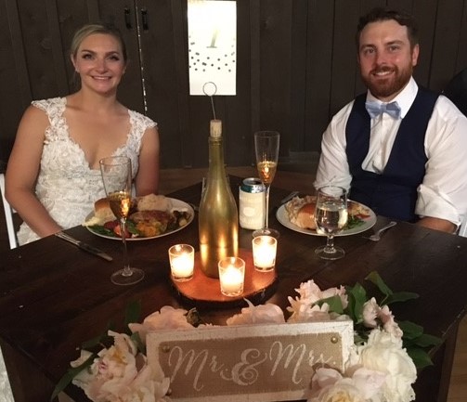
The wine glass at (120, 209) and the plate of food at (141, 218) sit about 0.20m from each other.
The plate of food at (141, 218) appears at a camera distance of 1.71m.
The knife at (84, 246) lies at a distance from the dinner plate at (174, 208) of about 0.28m.
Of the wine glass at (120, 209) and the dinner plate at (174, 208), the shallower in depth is the wine glass.
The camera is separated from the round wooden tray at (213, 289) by 1.44m.
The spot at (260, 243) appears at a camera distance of 1.50m.
